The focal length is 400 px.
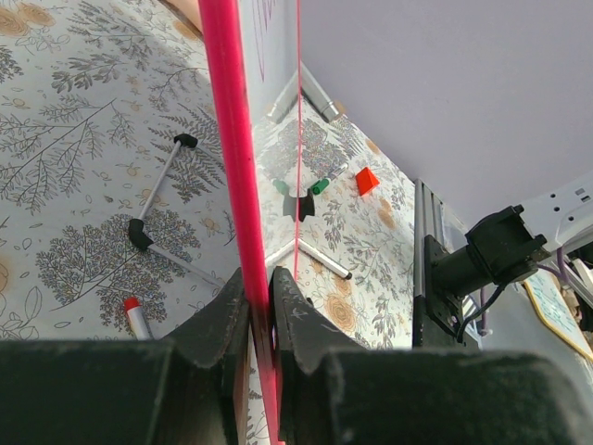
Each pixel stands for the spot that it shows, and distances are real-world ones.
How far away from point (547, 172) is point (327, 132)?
1.546ft

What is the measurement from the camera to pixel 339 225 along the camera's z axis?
1.704ft

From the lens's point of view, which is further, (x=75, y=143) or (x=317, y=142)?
(x=317, y=142)

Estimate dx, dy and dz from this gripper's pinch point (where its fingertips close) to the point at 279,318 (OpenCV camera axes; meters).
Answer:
(0.009, 0.003, -0.053)

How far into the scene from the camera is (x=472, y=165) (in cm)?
84.9

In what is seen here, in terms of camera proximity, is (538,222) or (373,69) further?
(373,69)

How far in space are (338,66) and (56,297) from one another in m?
0.708

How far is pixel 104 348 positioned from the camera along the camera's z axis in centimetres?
3.3

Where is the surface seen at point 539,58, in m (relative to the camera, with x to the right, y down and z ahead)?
(0.425, -0.287, 0.729)

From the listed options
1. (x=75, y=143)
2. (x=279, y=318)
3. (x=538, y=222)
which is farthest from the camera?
(x=538, y=222)

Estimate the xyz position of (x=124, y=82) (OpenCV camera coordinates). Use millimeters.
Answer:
(-173, -141, 389)

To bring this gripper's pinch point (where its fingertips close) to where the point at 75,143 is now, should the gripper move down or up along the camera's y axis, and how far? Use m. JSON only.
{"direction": "up", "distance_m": 0.083}

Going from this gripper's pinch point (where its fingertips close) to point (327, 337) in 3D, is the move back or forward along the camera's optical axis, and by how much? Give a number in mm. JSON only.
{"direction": "back", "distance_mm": 66}

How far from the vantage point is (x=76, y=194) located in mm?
278

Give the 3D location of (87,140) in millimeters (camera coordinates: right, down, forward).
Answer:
(-171, -67, 314)

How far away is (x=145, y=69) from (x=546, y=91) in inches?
27.55

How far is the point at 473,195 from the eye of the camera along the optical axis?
0.881 m

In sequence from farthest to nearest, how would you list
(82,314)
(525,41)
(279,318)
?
(525,41), (82,314), (279,318)

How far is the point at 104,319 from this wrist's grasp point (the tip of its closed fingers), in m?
0.148

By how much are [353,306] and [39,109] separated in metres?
0.348

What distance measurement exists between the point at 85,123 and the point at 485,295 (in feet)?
2.184

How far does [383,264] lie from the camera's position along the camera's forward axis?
1.771ft

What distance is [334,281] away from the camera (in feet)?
1.442

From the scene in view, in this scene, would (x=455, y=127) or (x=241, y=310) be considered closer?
(x=241, y=310)

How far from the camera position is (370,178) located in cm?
63.2

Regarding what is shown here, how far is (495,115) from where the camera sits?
79.1cm

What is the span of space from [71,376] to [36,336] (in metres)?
0.224
